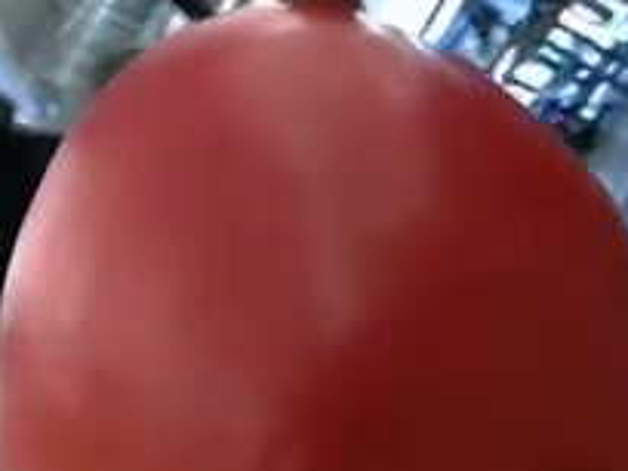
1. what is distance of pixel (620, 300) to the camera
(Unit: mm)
Its depth is about 70 millimetres.
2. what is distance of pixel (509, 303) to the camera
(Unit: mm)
Its depth is about 65 millimetres.
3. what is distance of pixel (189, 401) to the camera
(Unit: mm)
Its depth is about 63 millimetres.
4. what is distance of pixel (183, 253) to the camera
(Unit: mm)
Its depth is about 66 millimetres.
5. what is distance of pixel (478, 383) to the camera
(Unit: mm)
Its depth is about 63 millimetres.
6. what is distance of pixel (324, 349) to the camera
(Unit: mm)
Its depth is about 61 millimetres.
